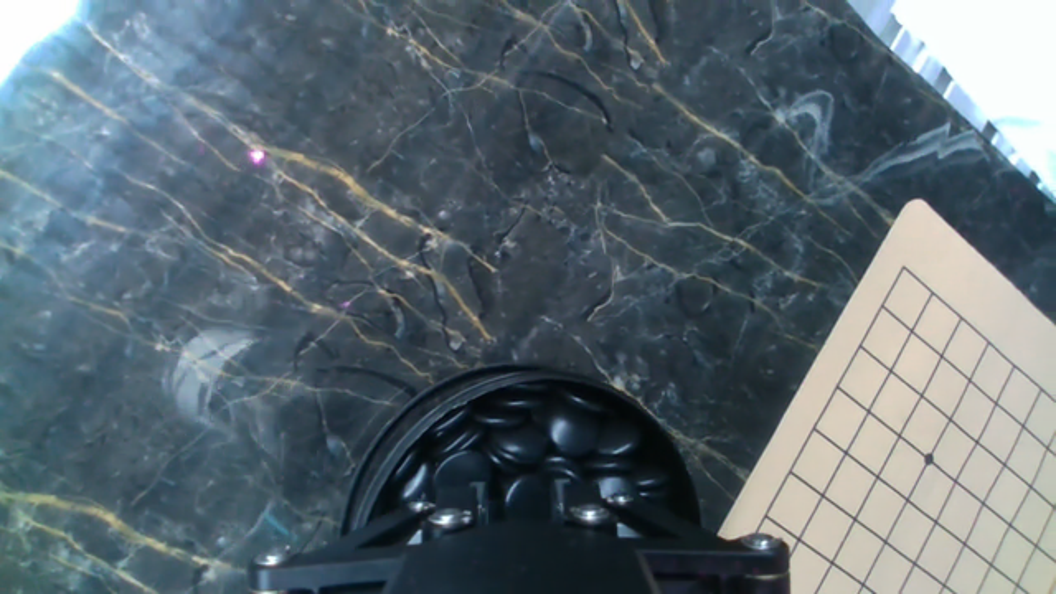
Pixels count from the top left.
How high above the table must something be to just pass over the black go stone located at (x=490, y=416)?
About 4.3 cm
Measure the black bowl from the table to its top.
About 5.2 cm
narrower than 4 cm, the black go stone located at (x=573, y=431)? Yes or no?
Yes
